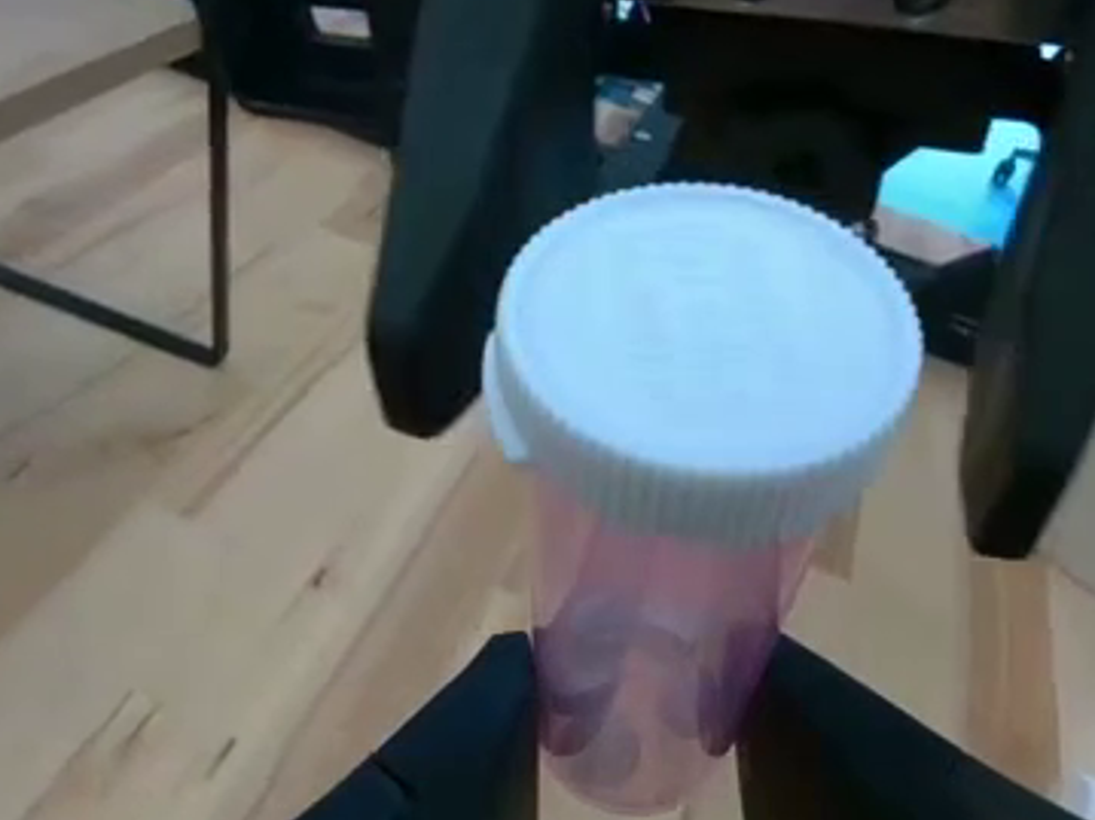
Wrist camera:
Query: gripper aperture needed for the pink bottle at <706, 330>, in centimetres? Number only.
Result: 2.6
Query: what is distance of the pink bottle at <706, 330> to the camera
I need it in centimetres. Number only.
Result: 6.4
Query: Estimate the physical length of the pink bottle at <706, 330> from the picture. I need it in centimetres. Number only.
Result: 4.5
